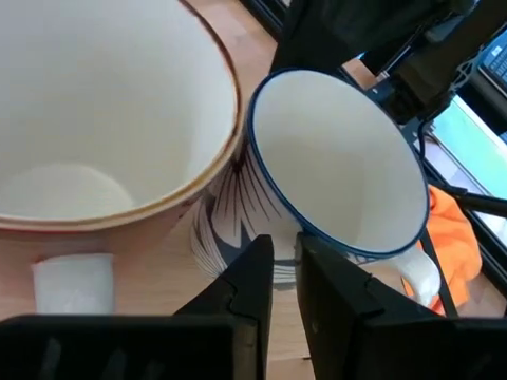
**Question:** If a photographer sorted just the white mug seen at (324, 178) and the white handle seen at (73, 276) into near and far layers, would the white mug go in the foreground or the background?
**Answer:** the background

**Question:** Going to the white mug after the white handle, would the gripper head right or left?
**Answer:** right

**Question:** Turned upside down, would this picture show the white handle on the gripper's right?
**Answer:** yes

